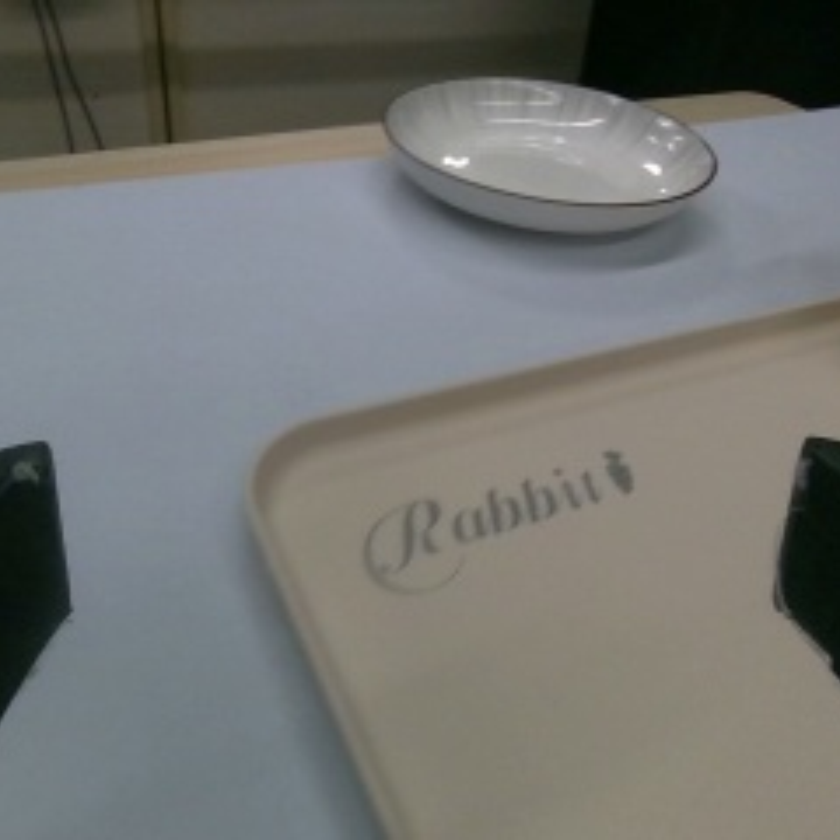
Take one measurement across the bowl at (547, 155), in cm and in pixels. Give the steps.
Physical size ≈ 17.3 cm
Edge pixels: (390, 136), (713, 177)
Apparent size = √((713 - 390)² + (177 - 136)²) = 326 px
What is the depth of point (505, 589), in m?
0.219
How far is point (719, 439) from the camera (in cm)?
27.6
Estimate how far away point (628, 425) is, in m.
0.278
